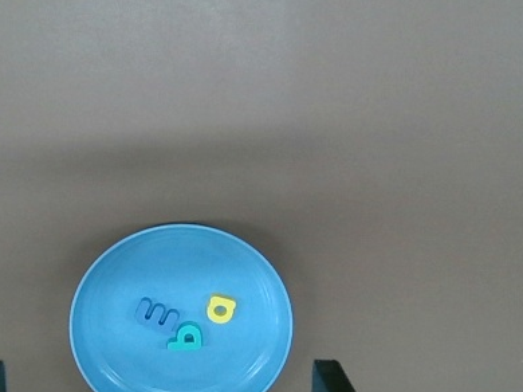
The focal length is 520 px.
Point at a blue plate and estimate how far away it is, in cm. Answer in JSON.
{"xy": [181, 320], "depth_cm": 47.9}
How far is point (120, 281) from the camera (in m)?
0.468
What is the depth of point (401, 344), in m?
0.498
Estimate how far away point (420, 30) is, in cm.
43.9
